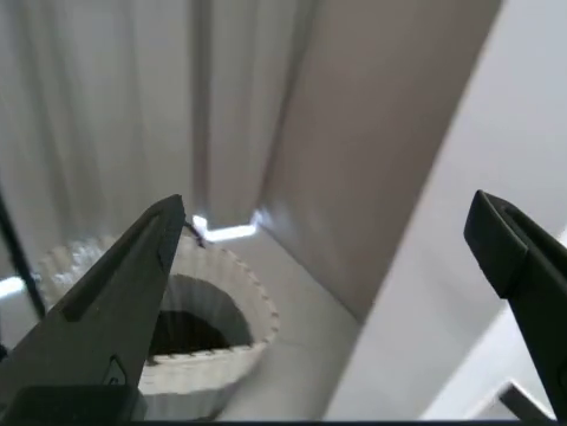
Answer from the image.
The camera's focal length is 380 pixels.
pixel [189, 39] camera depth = 109 centimetres
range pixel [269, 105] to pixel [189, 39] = 38 centimetres
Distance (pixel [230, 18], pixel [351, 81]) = 41 centimetres
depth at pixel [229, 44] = 117 centimetres
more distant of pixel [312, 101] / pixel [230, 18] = Pixel [312, 101]
